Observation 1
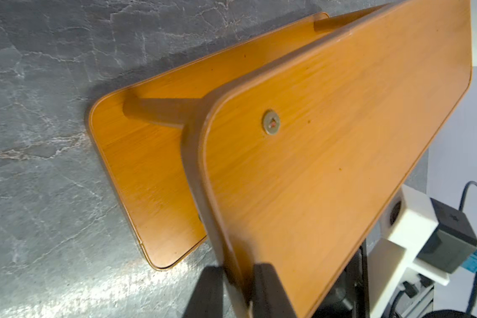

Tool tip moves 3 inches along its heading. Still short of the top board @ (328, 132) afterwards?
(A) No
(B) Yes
(A) No

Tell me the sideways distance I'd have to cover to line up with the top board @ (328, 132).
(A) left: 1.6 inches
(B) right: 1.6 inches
(B) right: 1.6 inches

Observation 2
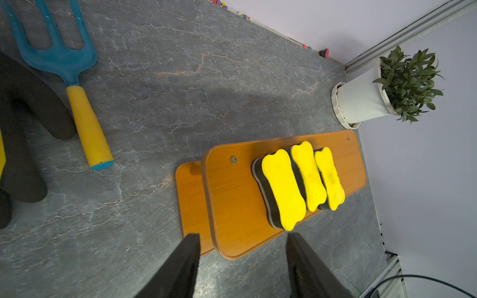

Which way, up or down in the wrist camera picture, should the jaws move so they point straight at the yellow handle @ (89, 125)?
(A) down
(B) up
(B) up

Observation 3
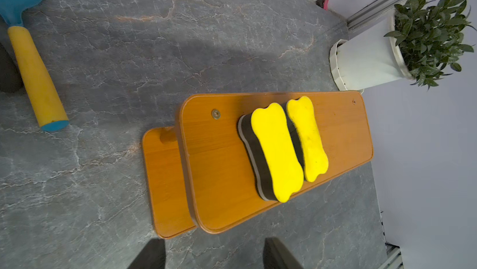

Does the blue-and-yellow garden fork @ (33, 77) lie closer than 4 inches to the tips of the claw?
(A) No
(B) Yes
(A) No

